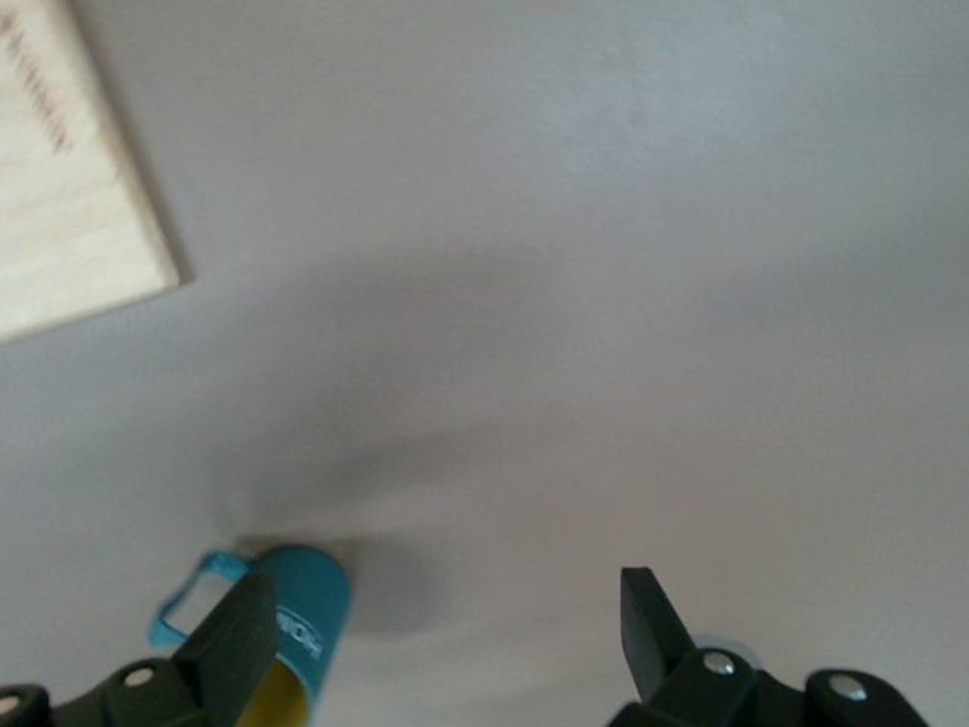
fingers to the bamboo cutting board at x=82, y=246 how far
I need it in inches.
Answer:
about 12 in
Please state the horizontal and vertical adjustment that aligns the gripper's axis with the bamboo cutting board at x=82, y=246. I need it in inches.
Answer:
left: 9 in, then up: 4 in
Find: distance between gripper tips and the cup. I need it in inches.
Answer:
about 9 in
